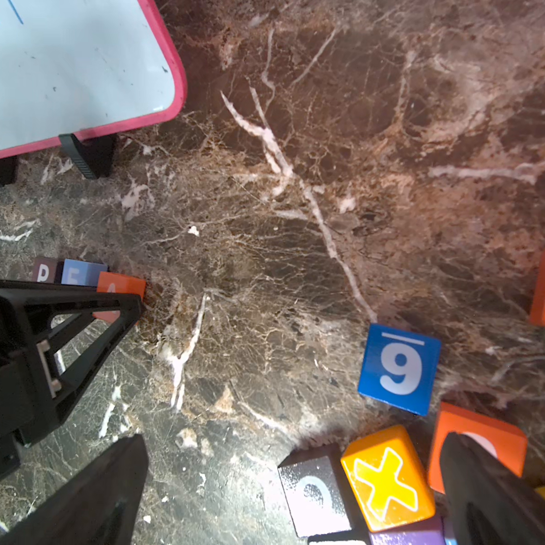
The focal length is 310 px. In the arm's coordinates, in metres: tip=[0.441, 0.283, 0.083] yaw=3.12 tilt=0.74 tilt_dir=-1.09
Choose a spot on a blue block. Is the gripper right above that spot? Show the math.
Blue block: at (399, 364)
Spot straight below the gripper: (341, 409)
Offset right in the image ≈ 0.030 m
Offset up in the image ≈ 0.023 m
Image right, in the arm's axes = (cos(yaw), sin(yaw)) = (cos(3.12), sin(3.12)) = (-1.000, 0.022)
Image up, in the arm's axes = (-sin(yaw), cos(yaw)) = (-0.022, -1.000)
Move = offset right · image right + offset up · image up = 0.030 · (-1.000, 0.022) + 0.023 · (-0.022, -1.000) = (-0.031, -0.022) m
New position = tip + move = (0.441, 0.283) + (-0.031, -0.022) = (0.410, 0.261) m
Distance to move = √((-0.031)² + (-0.022)²) = 0.038 m
Lined up (within 0.02 m)? 0.038 ≥ 0.02, so no
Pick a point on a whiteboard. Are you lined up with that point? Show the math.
Whiteboard: at (45, 69)
Spot straight below the gripper: (341, 409)
Offset right in the image ≈ -0.165 m
Offset up in the image ≈ 0.184 m
Image right, in the arm's axes = (cos(yaw), sin(yaw)) = (cos(3.12), sin(3.12)) = (-1.000, 0.022)
Image up, in the arm's axes = (-sin(yaw), cos(yaw)) = (-0.022, -1.000)
Move = offset right · image right + offset up · image up = -0.165 · (-1.000, 0.022) + 0.184 · (-0.022, -1.000) = (0.161, -0.188) m
New position = tip + move = (0.441, 0.283) + (0.161, -0.188) = (0.602, 0.095) m
Distance to move = √(0.161² + (-0.188)²) = 0.248 m
Lined up (within 0.02 m)? 0.248 ≥ 0.02, so no
